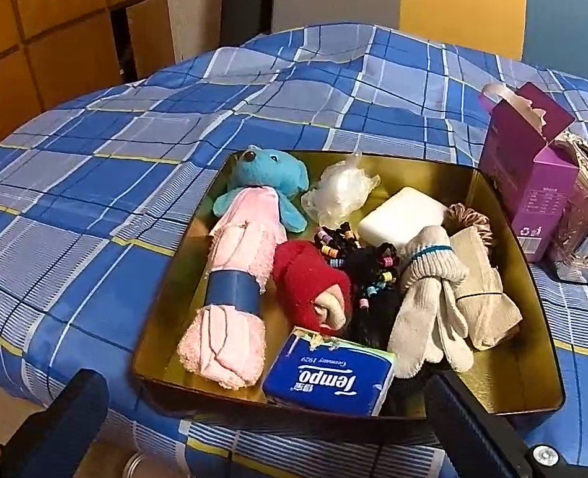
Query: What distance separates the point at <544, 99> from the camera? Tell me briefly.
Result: Measured from the camera, the point at <544, 99> is 11 in away.
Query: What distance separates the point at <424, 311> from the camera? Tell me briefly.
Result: Measured from the camera, the point at <424, 311> is 10 in away.
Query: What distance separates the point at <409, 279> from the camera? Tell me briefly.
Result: Measured from the camera, the point at <409, 279> is 11 in away.
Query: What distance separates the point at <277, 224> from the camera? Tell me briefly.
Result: Measured from the camera, the point at <277, 224> is 13 in away.
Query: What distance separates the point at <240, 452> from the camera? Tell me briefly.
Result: Measured from the camera, the point at <240, 452> is 9 in away.
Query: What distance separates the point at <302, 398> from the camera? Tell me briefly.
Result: Measured from the camera, the point at <302, 398> is 8 in away.
